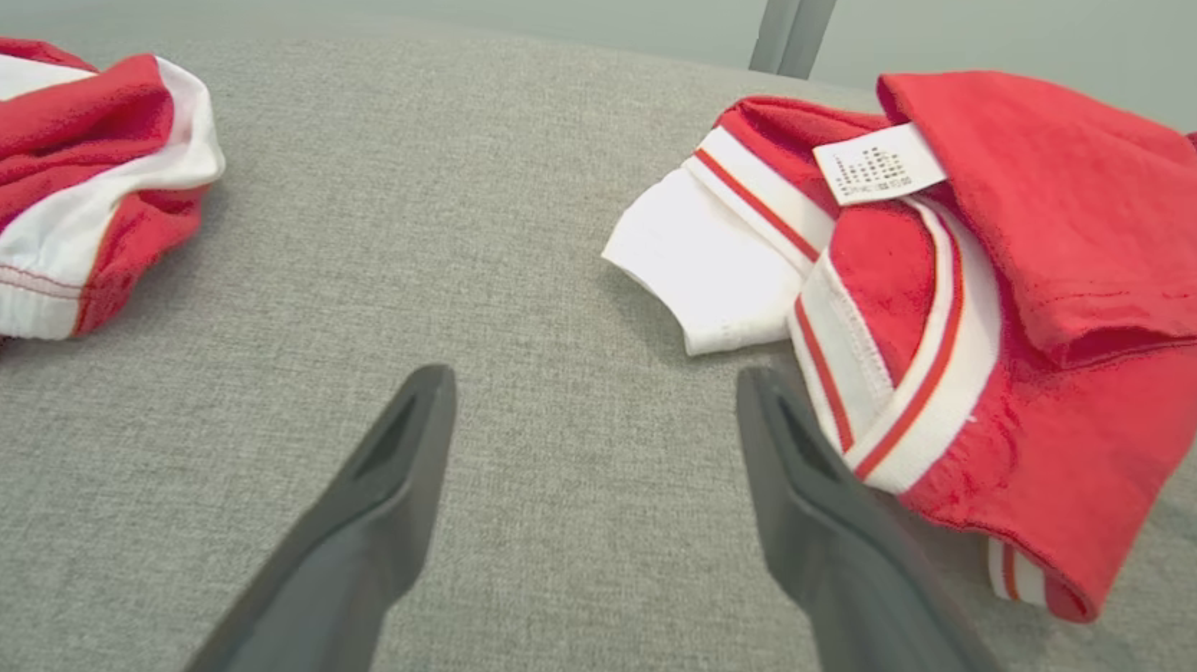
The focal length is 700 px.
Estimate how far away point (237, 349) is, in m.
0.195
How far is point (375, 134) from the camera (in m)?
0.288
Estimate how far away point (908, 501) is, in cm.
17.3
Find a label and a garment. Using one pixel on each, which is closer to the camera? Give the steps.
Label: at (878, 165), depth ≈ 20.8 cm
Garment: at (1012, 309), depth ≈ 18.2 cm
Comparison: 18.2 < 20.8
Answer: garment
